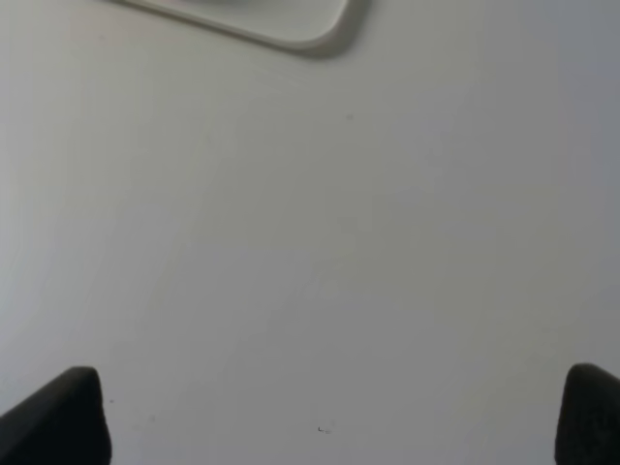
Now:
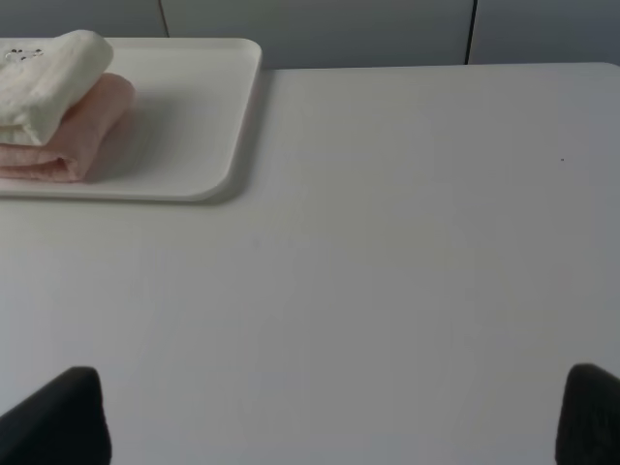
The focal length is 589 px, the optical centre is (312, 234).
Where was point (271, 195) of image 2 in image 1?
[380, 62]
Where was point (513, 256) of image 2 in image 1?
out of view
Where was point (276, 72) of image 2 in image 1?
out of view
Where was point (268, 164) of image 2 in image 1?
[385, 22]
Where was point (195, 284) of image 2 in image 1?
[276, 146]
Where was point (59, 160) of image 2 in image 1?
out of view
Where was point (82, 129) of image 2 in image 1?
out of view
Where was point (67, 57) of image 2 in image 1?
out of view
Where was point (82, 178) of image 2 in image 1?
out of view
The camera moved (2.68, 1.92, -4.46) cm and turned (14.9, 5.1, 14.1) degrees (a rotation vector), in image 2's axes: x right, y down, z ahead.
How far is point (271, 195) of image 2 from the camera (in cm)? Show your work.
Match in image 1: (380, 62)
Lens distortion: small
Without the rotation = (380, 62) rotated by (-14.9, -5.1, -14.1) degrees = (302, 214)
Disparity in x = 302 - 271 = 31 px
Pixels from centre = 302 - 312 = -10 px
Depth = (focal length * move right - pixels from centre * move ahead) / disparity = (589 * 2.68 - (-10) * (-4.46)) / 31 = (1578.52 - 44.6) / 31 = 1533.92 / 31 = 49.5 cm
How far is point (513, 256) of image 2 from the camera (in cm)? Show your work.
Match in image 1: out of view, so can't triangulate
Depth ≈ 45.8 cm
